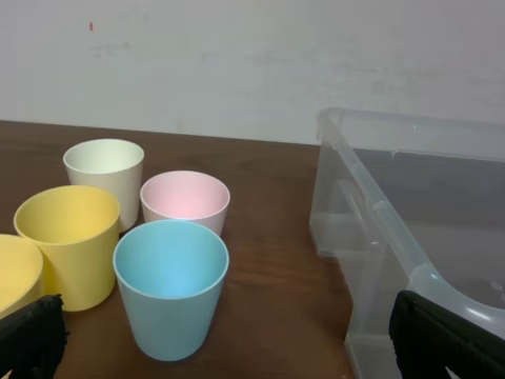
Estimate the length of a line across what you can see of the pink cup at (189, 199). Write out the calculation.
True size ~ 8.5 cm
Edges: (141, 191), (227, 206)
Apparent size = sqrt((227 - 141)**2 + (206 - 191)**2) = 87 px
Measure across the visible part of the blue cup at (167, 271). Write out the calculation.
True size ~ 10.1 cm
Edges: (143, 352), (182, 221)
Apparent size = sqrt((182 - 143)**2 + (352 - 221)**2) = 137 px
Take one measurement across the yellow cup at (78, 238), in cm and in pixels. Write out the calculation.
True size ~ 10.6 cm
Edges: (54, 188), (106, 296)
Apparent size = sqrt((106 - 54)**2 + (296 - 188)**2) = 120 px
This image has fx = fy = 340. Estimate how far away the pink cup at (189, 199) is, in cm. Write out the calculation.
Distance = focal length * true size / apparent size = 340 * 8.5 / 87 = 33.2 cm
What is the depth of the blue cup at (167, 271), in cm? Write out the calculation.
Distance = focal length * true size / apparent size = 340 * 10.1 / 137 = 25.1 cm
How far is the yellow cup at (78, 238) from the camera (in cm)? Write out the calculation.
Distance = focal length * true size / apparent size = 340 * 10.6 / 120 = 30.0 cm
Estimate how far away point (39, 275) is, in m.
0.221
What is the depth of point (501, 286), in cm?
34.2
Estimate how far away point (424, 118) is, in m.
0.363
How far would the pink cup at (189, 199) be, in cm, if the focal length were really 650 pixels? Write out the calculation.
Distance = focal length * true size / apparent size = 650 * 8.5 / 87 = 63.5 cm
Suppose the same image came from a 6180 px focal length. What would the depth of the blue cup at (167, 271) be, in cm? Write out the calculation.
Distance = focal length * true size / apparent size = 6180 * 10.1 / 137 = 455.6 cm
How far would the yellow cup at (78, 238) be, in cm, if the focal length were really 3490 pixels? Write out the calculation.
Distance = focal length * true size / apparent size = 3490 * 10.6 / 120 = 308.3 cm
